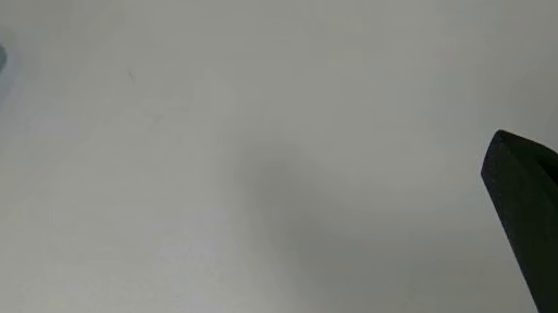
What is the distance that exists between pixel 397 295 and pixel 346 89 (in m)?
0.077

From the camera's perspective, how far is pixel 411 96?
0.884 ft

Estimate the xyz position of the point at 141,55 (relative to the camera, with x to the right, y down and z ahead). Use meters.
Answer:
(-0.056, -0.041, 0.285)

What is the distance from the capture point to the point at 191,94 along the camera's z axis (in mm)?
278

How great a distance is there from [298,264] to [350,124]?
5.5cm

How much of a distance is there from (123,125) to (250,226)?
6.6cm

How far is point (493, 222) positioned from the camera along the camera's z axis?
25.6 cm

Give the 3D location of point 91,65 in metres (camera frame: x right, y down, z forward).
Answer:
(-0.077, -0.038, 0.286)

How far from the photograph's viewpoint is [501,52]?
270 mm

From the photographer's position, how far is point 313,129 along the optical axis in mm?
270

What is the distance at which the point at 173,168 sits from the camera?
0.272m

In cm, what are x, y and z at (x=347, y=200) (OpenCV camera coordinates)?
(2.3, 1.6, 26.3)

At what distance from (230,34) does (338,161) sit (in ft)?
0.218

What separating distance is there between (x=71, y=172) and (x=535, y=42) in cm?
17.8

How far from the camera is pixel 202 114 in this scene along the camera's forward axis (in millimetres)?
276

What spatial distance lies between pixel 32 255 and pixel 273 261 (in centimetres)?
9.6

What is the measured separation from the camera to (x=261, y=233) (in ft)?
0.862

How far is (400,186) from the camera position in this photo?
0.860ft
